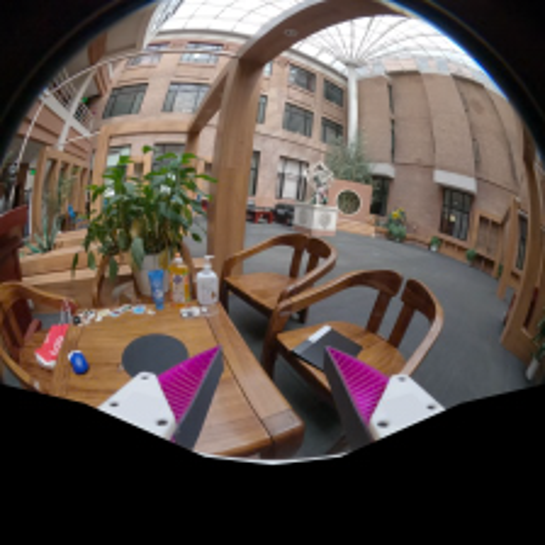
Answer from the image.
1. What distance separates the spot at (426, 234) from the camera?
Approximately 6.45 metres.
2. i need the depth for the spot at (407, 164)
Approximately 6.50 metres.
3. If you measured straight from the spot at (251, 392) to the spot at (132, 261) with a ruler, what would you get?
Approximately 0.93 metres.
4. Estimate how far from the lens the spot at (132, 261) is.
Approximately 0.96 metres.
